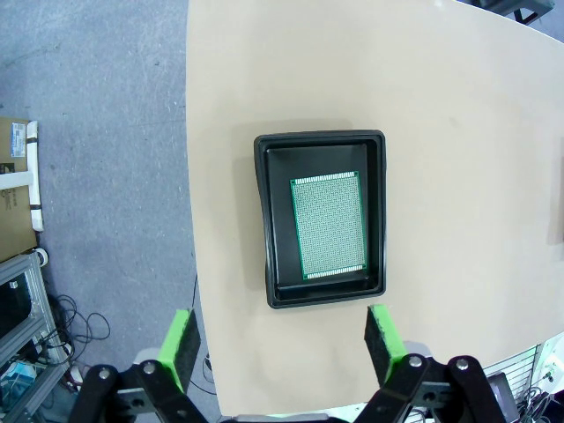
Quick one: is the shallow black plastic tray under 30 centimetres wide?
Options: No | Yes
Yes
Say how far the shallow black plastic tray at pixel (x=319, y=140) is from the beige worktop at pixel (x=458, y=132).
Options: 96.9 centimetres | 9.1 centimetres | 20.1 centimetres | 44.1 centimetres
20.1 centimetres
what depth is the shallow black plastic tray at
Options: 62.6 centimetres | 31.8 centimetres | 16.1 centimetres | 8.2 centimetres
31.8 centimetres
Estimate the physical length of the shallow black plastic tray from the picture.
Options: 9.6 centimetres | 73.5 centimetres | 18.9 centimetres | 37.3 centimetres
18.9 centimetres
